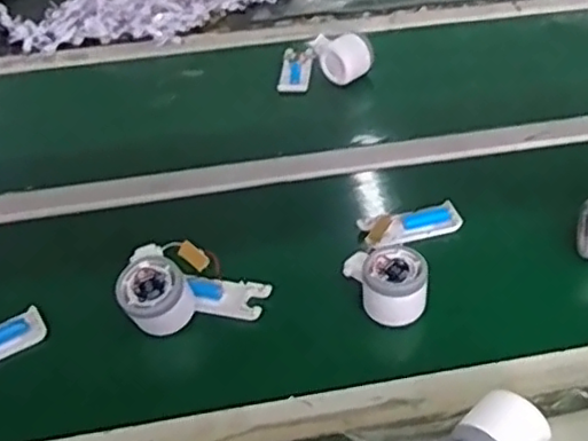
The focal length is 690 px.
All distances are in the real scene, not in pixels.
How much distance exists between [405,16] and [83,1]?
0.485m

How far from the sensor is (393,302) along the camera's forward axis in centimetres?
62.5

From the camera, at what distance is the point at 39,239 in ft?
2.555

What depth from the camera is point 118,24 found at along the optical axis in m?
1.080

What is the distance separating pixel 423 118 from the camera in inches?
35.92

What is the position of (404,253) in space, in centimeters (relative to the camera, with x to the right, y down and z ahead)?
(10.2, 3.1, 62.5)

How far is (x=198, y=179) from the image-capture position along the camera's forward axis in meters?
0.813

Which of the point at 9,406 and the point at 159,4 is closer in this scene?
the point at 9,406

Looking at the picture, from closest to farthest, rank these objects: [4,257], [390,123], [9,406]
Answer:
[9,406] → [4,257] → [390,123]

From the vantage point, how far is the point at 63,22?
1090mm

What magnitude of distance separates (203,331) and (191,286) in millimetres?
47

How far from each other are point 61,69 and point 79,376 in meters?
0.565

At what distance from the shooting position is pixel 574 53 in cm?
100.6

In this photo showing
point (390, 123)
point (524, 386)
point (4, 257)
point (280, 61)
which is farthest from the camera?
point (280, 61)

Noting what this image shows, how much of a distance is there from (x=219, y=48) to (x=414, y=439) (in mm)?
714

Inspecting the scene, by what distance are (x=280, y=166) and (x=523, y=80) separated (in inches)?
15.23

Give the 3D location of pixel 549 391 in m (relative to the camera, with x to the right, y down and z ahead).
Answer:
(0.215, 0.143, 0.554)

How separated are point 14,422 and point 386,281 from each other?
342 millimetres

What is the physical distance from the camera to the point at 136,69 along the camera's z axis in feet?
3.423

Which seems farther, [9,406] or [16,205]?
[16,205]

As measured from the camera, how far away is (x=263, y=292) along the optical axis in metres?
0.669

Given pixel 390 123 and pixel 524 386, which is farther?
pixel 390 123

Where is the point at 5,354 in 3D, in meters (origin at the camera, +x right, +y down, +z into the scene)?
(-0.259, 0.123, 0.649)
